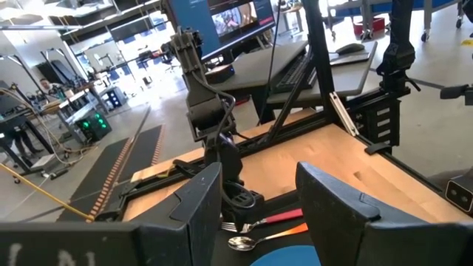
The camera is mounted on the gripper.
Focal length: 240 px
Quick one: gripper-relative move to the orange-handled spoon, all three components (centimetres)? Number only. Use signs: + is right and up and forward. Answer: -1, -32, 29
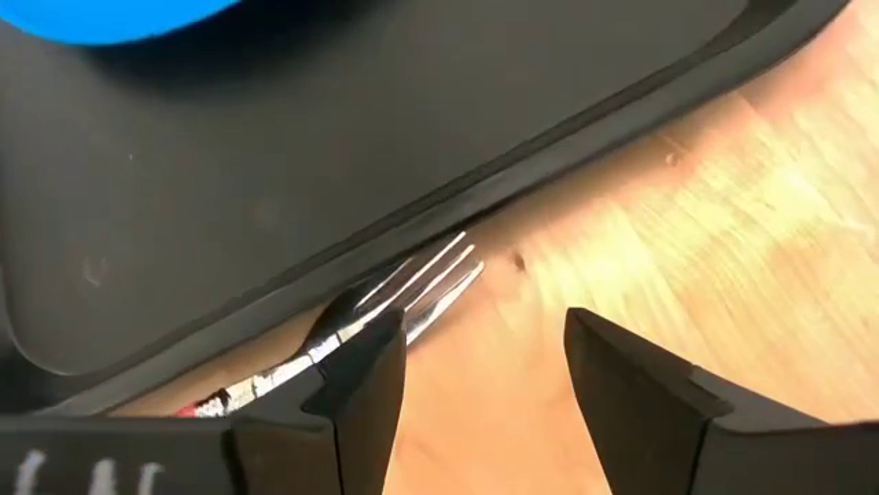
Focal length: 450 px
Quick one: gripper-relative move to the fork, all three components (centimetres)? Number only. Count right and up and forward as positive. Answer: -2, 0, 3
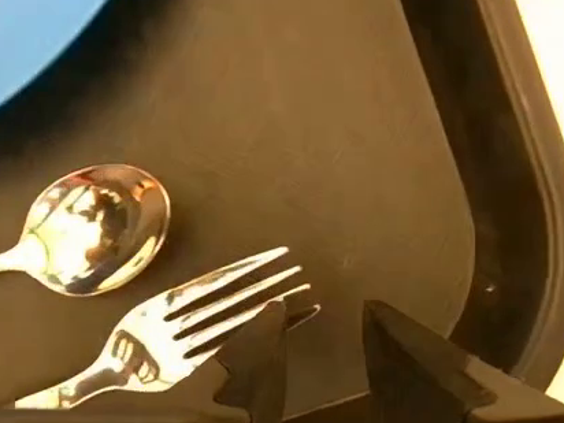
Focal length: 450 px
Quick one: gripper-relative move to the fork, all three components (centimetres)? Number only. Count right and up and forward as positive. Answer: -4, -2, 1
